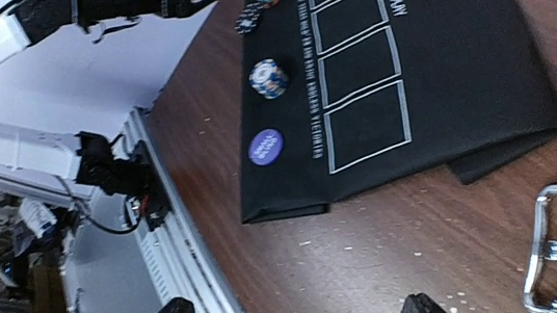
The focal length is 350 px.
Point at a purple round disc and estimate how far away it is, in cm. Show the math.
Location: (265, 146)
Edge pixels: (257, 164), (274, 129)
Size in pixels = √((274 − 257)² + (164 − 129)²) = 39 px
Physical size ≈ 4.8 cm
Depth = focal length × physical size / size in pixels = 350 × 4.8 / 39 = 43.1 cm
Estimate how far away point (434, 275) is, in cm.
27.1
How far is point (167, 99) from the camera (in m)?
0.65
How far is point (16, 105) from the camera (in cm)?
58.0
